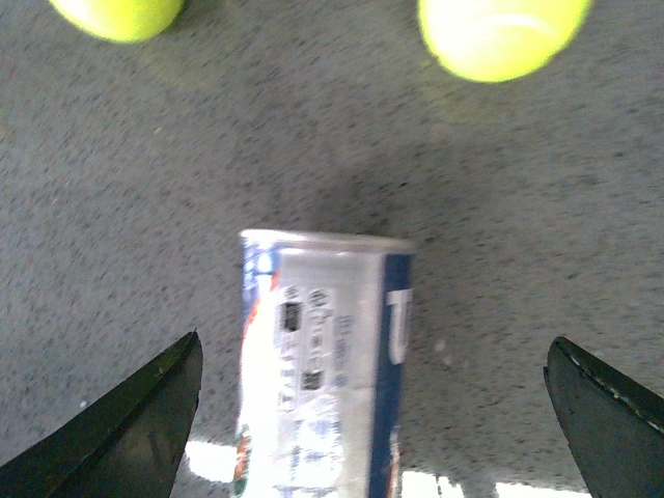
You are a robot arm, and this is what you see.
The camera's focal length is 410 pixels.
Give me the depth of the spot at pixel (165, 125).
245 millimeters or so.

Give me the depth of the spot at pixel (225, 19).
236 millimeters or so.

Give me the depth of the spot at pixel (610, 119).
194 millimeters or so.

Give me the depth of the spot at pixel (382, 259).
160 millimeters or so.

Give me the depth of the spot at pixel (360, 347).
157 millimeters or so.

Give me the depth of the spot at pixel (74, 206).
259 millimeters or so.

